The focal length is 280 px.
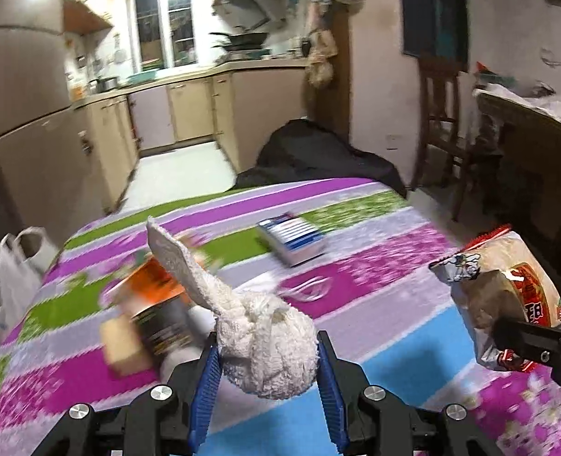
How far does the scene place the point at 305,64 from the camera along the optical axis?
143.7 cm

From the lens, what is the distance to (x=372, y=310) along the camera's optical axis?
25.0 centimetres

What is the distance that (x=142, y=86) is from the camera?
243.2cm

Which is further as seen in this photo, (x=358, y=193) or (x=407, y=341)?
(x=358, y=193)

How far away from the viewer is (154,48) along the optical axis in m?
2.669

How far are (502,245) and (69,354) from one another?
1.199 ft

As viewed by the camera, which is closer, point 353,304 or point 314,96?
point 353,304

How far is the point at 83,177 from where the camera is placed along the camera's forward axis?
96.8 cm

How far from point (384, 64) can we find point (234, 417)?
1656 millimetres

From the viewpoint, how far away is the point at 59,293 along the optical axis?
27.8cm

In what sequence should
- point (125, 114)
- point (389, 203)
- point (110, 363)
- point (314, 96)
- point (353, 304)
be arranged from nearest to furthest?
1. point (110, 363)
2. point (353, 304)
3. point (389, 203)
4. point (314, 96)
5. point (125, 114)

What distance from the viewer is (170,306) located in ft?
0.674

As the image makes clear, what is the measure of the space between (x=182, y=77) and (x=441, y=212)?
8.689 feet

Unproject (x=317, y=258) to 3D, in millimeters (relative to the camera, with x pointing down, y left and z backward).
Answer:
(34, -42, -320)

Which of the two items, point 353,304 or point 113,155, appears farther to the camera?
point 113,155

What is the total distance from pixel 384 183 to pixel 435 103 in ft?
2.635

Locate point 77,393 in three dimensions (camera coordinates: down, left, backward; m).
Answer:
(0.139, 0.180, -0.169)

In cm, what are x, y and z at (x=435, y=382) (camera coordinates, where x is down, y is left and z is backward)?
(11.9, -12.8, -18.0)

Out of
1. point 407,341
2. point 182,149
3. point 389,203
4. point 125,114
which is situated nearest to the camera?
point 407,341

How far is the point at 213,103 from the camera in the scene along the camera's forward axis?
8.175 feet

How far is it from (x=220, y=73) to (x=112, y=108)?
0.837 m

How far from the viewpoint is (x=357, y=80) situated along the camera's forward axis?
130.7cm

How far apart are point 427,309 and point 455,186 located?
6.298 ft
